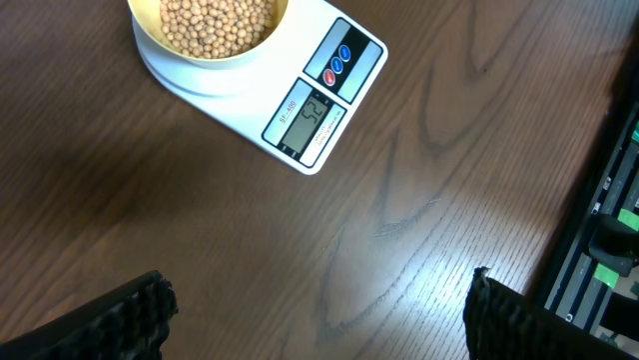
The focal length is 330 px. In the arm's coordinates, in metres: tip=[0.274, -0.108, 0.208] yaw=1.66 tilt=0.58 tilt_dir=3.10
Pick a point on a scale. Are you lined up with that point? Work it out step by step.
Scale: pixel (285, 98)
Spot straight below the gripper: (300, 242)
Error right in the image ≈ -0.017 m
Error up in the image ≈ 0.132 m
Image right, in the arm's axes = (cos(yaw), sin(yaw)) = (cos(1.66), sin(1.66)) = (-0.089, 0.996)
Image up, in the arm's axes = (-sin(yaw), cos(yaw)) = (-0.996, -0.089)
Move = error right × image right + error up × image up = -0.017 × (-0.089, 0.996) + 0.132 × (-0.996, -0.089) = (-0.130, -0.029) m
New position = tip + move = (0.274, -0.108) + (-0.130, -0.029) = (0.144, -0.137) m
Distance to move = √((-0.130)² + (-0.029)²) = 0.133 m
Lined up (within 0.02 m)? 0.133 ≥ 0.02, so no
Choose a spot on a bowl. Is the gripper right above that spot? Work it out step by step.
Bowl: pixel (147, 23)
Spot straight below the gripper: (300, 242)
Error right in the image ≈ -0.120 m
Error up in the image ≈ 0.165 m
Image right, in the arm's axes = (cos(yaw), sin(yaw)) = (cos(1.66), sin(1.66)) = (-0.089, 0.996)
Image up, in the arm's axes = (-sin(yaw), cos(yaw)) = (-0.996, -0.089)
Move = error right × image right + error up × image up = -0.120 × (-0.089, 0.996) + 0.165 × (-0.996, -0.089) = (-0.154, -0.134) m
New position = tip + move = (0.274, -0.108) + (-0.154, -0.134) = (0.120, -0.242) m
Distance to move = √((-0.154)² + (-0.134)²) = 0.204 m
Lined up (within 0.02 m)? 0.204 ≥ 0.02, so no
